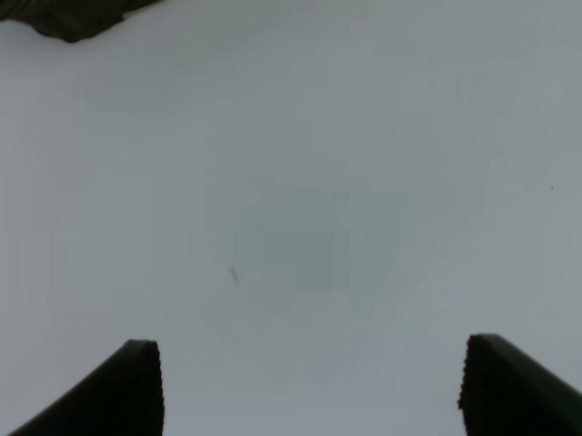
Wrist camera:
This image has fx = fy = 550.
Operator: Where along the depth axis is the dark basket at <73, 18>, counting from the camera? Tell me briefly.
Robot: It's about 35.0 cm away.
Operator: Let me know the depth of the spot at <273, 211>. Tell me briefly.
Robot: 37.9 cm.
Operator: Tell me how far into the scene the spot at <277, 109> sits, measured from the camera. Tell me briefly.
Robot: About 38.2 cm.
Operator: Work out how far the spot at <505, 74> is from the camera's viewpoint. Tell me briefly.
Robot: Close to 38.1 cm.
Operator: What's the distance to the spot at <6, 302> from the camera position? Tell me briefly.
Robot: 37.9 cm or so.
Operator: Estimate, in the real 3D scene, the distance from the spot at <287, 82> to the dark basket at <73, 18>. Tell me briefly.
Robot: Around 14.2 cm, point to point.
